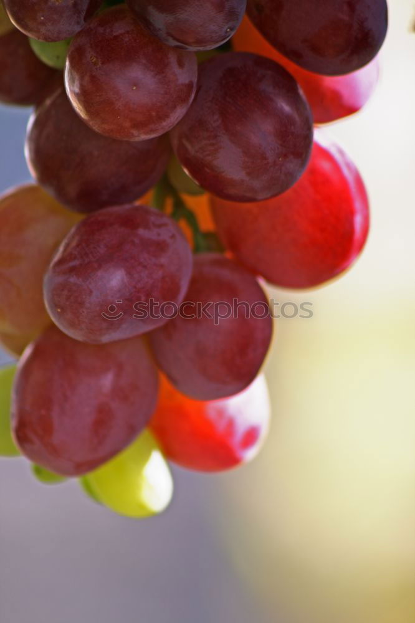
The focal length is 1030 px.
Q1. Would you say the green grape located at <133, 480> is behind point <281, 141>, depth-wise, from the camera's view? True or false?
A1. true

Q2. How far back from the lens is the translucent grape located at <80, 400>? Use millimetres.
A2. Roughly 143 mm.

Q3. Compare the depth of point <171, 81> and point <9, 253>; which is closer to the camera?
A3. Pretty sure it's point <171, 81>.

Q4. How far do you reckon point <281, 141> is from the green grape located at <133, 480>? Use millimetres.
A4. About 59 mm.

Q5. Say the depth of the red grape located at <301, 223>. Use millimetres.
A5. It's roughly 147 mm from the lens.

